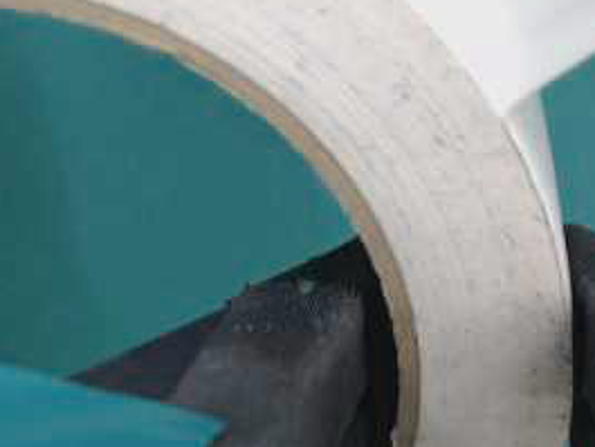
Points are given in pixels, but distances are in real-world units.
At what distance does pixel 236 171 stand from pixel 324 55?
7.88 inches

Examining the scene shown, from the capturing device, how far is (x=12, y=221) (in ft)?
1.049

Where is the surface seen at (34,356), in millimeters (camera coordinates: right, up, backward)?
(-57, -29, -318)

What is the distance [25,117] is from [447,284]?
211 millimetres

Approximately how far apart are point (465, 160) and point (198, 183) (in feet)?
0.655

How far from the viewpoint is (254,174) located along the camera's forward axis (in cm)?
31.4

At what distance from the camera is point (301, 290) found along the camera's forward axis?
0.124 m

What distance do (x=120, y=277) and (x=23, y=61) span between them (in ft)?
0.174

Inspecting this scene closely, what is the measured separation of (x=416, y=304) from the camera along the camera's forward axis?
0.126m

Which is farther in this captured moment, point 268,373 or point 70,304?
point 70,304

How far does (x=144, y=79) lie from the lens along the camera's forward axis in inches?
12.59

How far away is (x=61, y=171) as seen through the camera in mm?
319

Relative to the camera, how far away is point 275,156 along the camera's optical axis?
31.4 cm

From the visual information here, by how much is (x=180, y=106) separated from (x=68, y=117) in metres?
0.025

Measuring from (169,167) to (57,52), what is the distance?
0.119ft

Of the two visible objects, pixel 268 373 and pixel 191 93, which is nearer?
pixel 268 373

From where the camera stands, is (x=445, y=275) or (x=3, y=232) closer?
(x=445, y=275)

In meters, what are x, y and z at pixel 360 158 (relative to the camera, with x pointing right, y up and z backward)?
(0.005, 0.005, -0.120)

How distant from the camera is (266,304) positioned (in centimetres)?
12.0

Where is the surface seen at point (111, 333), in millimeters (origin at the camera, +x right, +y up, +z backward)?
(-40, -24, -315)

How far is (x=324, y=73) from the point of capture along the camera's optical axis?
116 mm
